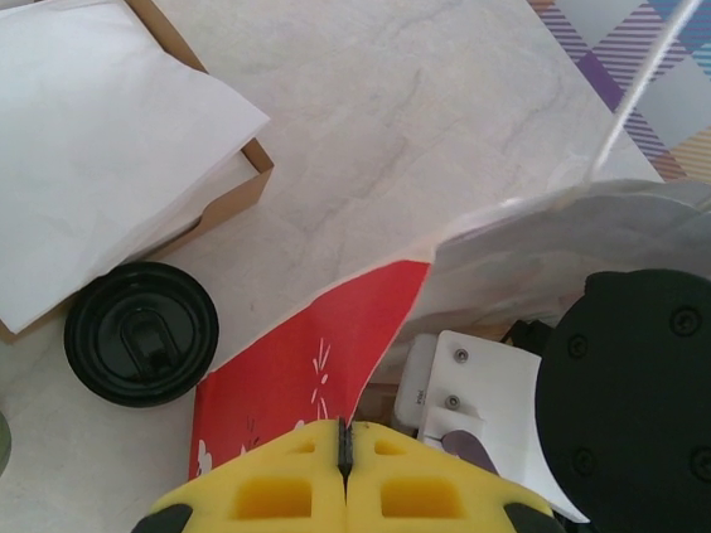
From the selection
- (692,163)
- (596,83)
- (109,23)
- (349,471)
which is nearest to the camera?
(349,471)

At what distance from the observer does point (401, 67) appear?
525 millimetres

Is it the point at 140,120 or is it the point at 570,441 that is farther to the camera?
the point at 140,120

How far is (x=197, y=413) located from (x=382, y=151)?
291 millimetres

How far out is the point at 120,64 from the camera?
1.179 ft

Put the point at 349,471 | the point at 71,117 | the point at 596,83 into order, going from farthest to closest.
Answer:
the point at 596,83
the point at 71,117
the point at 349,471

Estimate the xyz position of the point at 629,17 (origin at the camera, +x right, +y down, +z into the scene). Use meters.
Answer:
(0.356, -0.324, 0.643)

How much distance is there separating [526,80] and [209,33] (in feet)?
1.215

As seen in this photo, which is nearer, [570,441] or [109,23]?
[570,441]

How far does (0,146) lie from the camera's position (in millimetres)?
307

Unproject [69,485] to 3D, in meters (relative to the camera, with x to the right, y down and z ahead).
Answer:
(-0.175, 0.135, 0.297)

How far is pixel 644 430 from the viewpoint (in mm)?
104

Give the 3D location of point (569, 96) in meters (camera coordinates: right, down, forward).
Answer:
(0.266, -0.212, 0.617)

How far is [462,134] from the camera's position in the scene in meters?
0.525

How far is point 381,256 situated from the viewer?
0.436m

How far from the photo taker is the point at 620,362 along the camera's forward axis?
11.3 centimetres

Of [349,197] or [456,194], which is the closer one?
[349,197]

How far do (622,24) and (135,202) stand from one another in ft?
2.172

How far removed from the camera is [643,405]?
0.106 metres

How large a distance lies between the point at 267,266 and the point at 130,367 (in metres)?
0.127

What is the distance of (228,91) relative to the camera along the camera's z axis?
0.336 m

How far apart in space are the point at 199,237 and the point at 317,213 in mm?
102

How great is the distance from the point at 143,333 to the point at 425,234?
26.0cm
